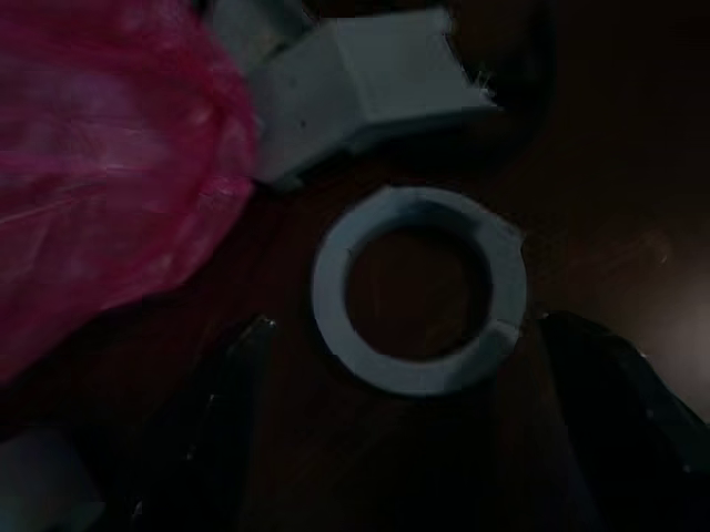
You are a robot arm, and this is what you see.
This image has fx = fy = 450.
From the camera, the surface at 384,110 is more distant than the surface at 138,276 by 2.0 cm.
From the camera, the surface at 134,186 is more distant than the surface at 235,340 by 2.3 cm.
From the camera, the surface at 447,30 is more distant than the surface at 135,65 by 3.8 cm.
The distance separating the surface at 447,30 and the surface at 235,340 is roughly 12.2 cm.
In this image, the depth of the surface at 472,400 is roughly 12.1 cm.
